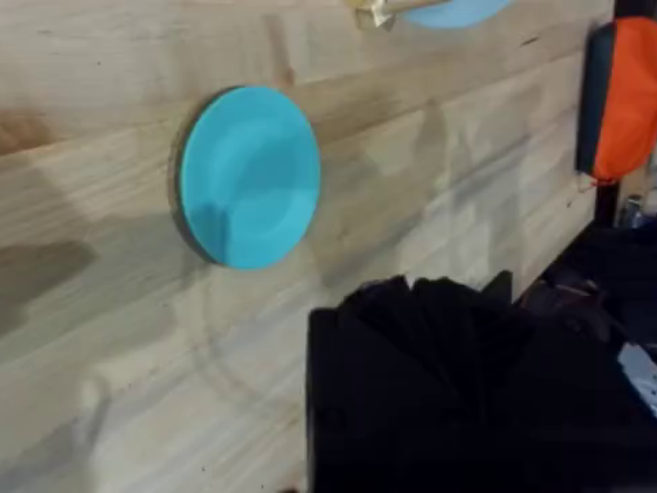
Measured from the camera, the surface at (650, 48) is 26.6 inches away.
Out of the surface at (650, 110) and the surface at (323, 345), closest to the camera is the surface at (323, 345).
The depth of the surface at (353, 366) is 5.7 inches.
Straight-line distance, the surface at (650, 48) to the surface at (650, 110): 3.1 inches.
